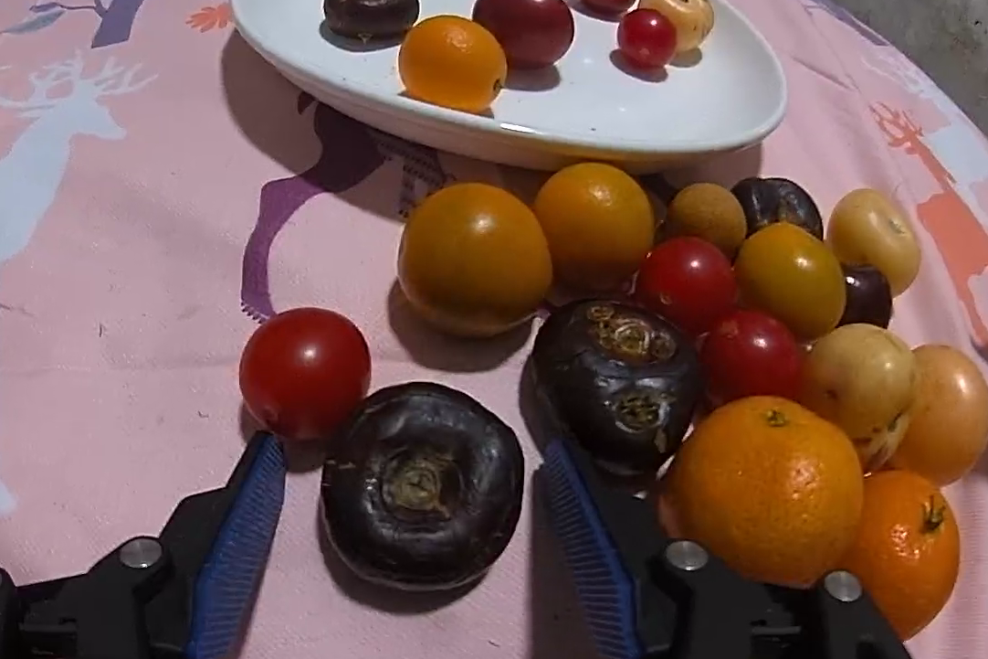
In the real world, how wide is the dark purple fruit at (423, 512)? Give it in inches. 1.5
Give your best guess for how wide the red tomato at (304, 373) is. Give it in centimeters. 2.7
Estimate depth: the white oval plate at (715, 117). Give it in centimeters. 20.7
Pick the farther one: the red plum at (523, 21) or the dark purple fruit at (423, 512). red plum
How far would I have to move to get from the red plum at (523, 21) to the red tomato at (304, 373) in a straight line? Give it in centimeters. 16.0
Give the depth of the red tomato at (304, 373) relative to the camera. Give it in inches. 4.4
